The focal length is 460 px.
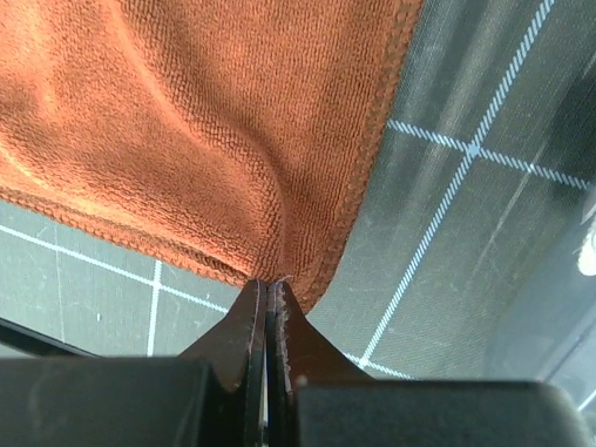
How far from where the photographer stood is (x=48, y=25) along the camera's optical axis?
160mm

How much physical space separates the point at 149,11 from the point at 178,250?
86mm

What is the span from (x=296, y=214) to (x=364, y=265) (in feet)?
0.129

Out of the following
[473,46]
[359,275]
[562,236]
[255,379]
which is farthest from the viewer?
[359,275]

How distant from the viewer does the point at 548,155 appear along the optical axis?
148mm

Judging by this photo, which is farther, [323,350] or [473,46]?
[473,46]

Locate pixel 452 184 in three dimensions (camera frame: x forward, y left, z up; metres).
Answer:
(0.160, -0.053, 0.013)

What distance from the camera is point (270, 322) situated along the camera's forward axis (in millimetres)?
105

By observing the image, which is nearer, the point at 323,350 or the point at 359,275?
the point at 323,350

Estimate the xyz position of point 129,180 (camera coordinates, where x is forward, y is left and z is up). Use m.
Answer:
(0.168, 0.063, 0.016)

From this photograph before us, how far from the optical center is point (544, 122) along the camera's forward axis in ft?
0.472

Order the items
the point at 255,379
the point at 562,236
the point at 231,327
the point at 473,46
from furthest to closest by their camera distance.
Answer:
the point at 562,236
the point at 473,46
the point at 231,327
the point at 255,379

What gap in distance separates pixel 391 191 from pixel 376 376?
9.3 cm

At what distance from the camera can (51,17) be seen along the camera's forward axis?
6.24 inches

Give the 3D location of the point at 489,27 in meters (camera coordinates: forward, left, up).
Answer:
(0.135, -0.055, 0.056)

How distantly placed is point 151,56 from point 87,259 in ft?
0.380

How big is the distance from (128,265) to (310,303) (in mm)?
98

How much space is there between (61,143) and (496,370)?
19.7 cm

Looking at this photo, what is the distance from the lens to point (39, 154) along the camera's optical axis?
0.172 meters

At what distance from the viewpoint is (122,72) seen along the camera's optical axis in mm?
162

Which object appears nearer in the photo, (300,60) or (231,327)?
(231,327)

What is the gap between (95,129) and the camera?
6.71 inches

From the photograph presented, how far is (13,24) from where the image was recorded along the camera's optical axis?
0.536ft
